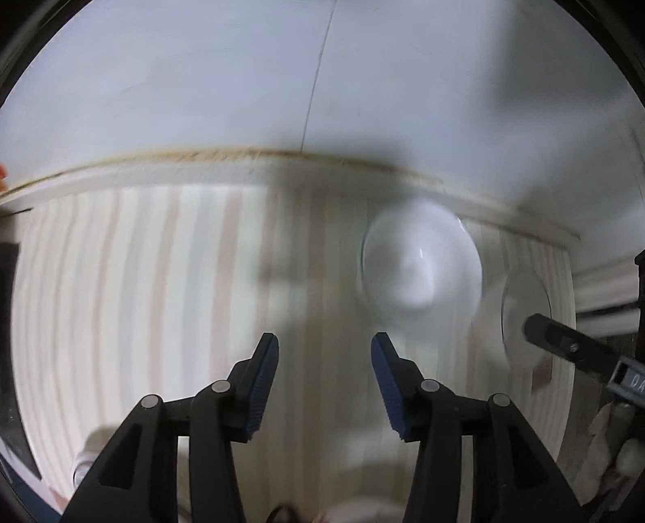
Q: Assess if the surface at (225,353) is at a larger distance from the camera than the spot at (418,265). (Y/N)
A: N.
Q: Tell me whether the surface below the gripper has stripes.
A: Yes, it does.
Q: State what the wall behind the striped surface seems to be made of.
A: The wall seems to be made of smooth white tiles or panels.
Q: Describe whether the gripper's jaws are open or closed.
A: The gripper's jaws are open.
